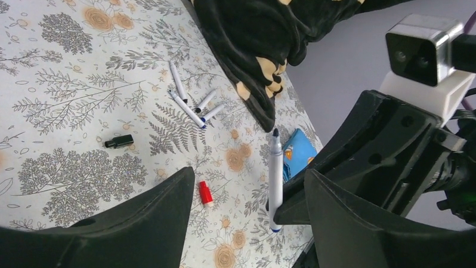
### If the robot's leftward approach in the camera view was meant to end in line with the red cap located at (206, 197), which error did it make, stopped short or overshot?
stopped short

### If the next step is grabbing the red cap located at (206, 197), which way, left or right in the camera image, should the gripper head?
left

